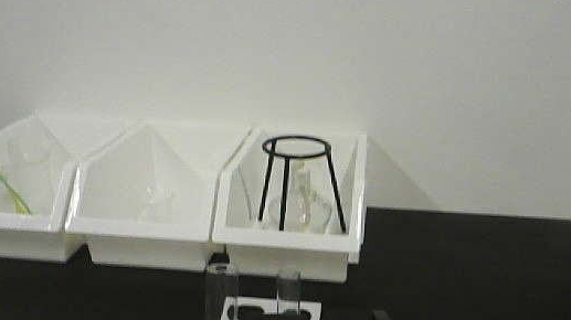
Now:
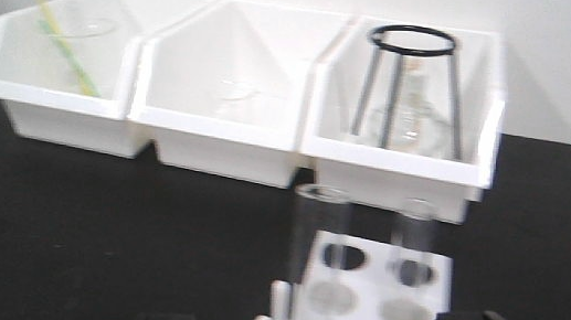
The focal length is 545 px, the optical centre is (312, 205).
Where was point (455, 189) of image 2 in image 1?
[338, 256]
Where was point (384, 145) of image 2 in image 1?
[282, 227]
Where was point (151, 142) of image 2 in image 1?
[84, 247]
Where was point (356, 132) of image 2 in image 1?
[261, 219]
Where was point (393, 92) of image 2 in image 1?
[283, 186]
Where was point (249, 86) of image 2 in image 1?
[167, 190]
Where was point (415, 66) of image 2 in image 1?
[300, 166]
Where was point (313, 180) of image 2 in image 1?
[227, 263]
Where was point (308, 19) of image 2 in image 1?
[213, 132]
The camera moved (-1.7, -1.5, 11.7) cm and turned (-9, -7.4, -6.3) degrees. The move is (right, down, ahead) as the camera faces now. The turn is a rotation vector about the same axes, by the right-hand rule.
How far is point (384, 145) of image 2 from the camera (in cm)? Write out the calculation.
In image 1: (282, 227)
Lens distortion: small
Corrected for the turn = (282, 227) rotated by (9, 7.4, 6.3) degrees = (355, 142)
Parallax in x = 355 - 384 = -29 px
Pixels from centre = 355 - 312 = 43 px
Depth = (focal length · move right - pixels from centre · move ahead) / parallax = (545 · (-1.7) - 43 · 11.7) / (-29) = (-926.5 - 503.1) / (-29) = -1429.6 / (-29) = 49.3 cm
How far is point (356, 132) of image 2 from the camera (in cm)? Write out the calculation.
In image 1: (261, 219)
Lens distortion: small
Corrected for the turn = (261, 219) rotated by (9, 7.4, 6.3) degrees = (335, 131)
Parallax in x = 335 - 356 = -21 px
Pixels from centre = 335 - 312 = 23 px
Depth = (focal length · move right - pixels from centre · move ahead) / parallax = (545 · (-1.7) - 23 · 11.7) / (-21) = (-926.5 - 269.1) / (-21) = -1195.6 / (-21) = 56.9 cm
